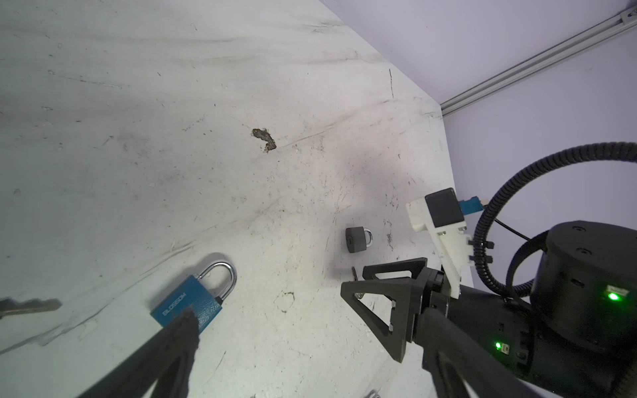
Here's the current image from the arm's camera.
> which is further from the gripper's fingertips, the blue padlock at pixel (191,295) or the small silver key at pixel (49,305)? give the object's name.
The small silver key.
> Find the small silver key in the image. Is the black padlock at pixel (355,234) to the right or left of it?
Right.
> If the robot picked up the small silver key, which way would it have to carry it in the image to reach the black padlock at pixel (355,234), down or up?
Up.
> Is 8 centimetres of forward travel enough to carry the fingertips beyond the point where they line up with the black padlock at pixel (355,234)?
No.
